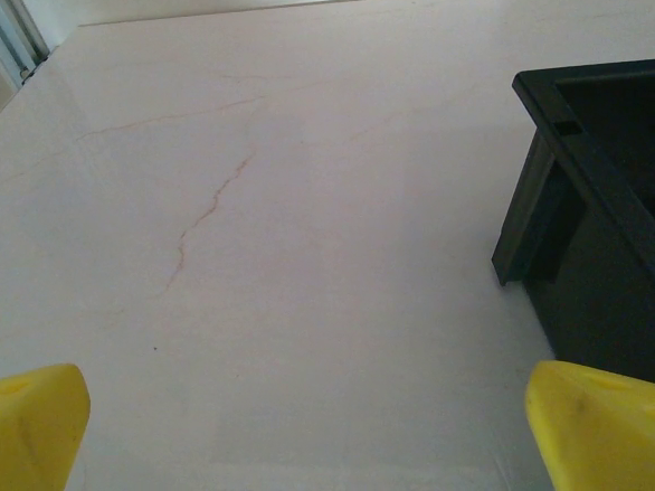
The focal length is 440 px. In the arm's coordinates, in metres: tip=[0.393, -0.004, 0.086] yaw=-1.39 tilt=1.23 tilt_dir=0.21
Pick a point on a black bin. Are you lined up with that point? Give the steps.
Black bin: at (588, 246)
Where the gripper would land if it went straight down: (324, 480)
Offset right in the picture ≈ 0.081 m
Offset up in the picture ≈ 0.042 m
Picture right, in the arm's axes = (cos(yaw), sin(yaw)) = (cos(-1.39), sin(-1.39)) = (0.180, -0.984)
Picture up, in the arm's axes = (-sin(yaw), cos(yaw)) = (0.984, 0.180)
Move = offset right × picture right + offset up × picture up = 0.081 × (0.180, -0.984) + 0.042 × (0.984, 0.180) = (0.056, -0.072) m
New position = tip + move = (0.393, -0.004) + (0.056, -0.072) = (0.449, -0.076) m
Length of the move = √(0.056² + (-0.072)²) = 0.091 m
Lined up (within 0.02 m)? 0.091 ≥ 0.02, so no
